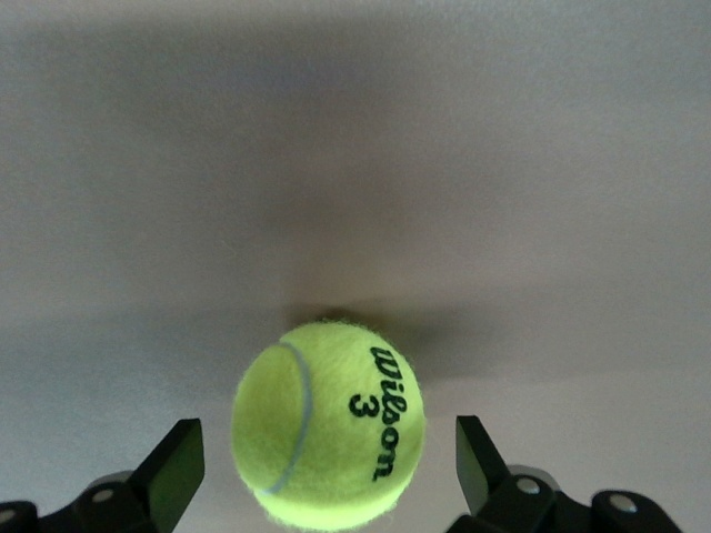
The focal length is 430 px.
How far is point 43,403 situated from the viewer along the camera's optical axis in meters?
0.196

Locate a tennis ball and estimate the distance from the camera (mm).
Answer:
[330,423], 123 mm

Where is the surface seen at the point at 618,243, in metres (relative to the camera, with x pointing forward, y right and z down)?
(0.149, 0.091, -0.009)

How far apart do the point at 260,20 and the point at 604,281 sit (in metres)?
0.144

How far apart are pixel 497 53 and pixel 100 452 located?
245 mm

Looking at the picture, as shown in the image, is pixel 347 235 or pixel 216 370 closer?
pixel 347 235

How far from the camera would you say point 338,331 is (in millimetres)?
147

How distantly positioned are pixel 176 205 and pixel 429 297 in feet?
0.314

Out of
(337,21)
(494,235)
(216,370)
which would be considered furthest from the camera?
(216,370)

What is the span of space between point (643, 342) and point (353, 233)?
0.413 ft

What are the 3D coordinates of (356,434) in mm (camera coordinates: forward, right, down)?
(123, -1, 48)

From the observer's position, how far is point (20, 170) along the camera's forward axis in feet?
0.460

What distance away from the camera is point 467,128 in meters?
0.131

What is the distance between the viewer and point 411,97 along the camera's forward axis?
0.415ft

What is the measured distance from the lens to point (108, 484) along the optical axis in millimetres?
107

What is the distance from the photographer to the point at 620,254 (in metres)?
0.152

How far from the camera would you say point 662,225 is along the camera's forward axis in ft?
0.478

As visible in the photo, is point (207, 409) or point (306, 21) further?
point (207, 409)
